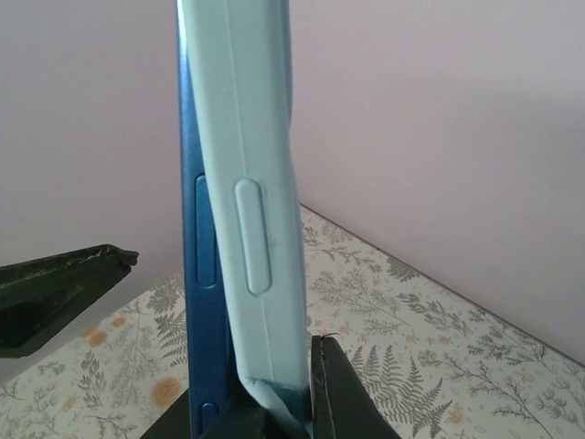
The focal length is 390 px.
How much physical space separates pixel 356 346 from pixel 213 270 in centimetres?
49.0

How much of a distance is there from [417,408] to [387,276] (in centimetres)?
20.0

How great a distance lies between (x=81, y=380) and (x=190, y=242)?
0.624 meters

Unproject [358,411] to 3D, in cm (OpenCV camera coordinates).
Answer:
(1.0, 3.0, 6.1)

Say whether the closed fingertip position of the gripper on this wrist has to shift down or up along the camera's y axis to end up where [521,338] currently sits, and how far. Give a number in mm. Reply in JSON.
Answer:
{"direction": "down", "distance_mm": 110}

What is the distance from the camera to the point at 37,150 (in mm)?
550

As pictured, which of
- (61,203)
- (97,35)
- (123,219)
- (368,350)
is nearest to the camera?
(368,350)

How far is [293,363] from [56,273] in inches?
3.66

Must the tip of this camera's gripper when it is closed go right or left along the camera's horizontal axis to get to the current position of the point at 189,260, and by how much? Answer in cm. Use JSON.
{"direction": "left", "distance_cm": 1.7}

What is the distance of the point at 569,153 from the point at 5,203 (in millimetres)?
680

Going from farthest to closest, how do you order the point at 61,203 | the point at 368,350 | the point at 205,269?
the point at 61,203 → the point at 368,350 → the point at 205,269

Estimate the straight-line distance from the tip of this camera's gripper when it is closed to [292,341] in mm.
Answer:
37

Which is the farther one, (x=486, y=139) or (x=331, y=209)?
(x=331, y=209)

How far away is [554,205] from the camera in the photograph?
369mm

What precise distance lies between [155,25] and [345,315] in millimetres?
509

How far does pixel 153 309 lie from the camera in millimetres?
645

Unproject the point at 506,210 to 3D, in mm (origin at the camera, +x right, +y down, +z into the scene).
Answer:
(227, -9, 414)

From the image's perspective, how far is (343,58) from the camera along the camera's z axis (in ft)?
1.598

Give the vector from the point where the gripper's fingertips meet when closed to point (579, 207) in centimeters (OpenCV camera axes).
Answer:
(25.6, -4.6, 25.5)

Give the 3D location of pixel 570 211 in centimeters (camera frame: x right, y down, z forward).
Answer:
(25.6, -0.7, 35.9)

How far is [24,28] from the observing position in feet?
1.604

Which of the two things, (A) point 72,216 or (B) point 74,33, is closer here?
(B) point 74,33

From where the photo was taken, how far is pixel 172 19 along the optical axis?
594 millimetres

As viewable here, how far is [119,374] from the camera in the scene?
21.94 inches

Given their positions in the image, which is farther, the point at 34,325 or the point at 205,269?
the point at 34,325

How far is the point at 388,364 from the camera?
0.484 m

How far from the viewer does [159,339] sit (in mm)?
591
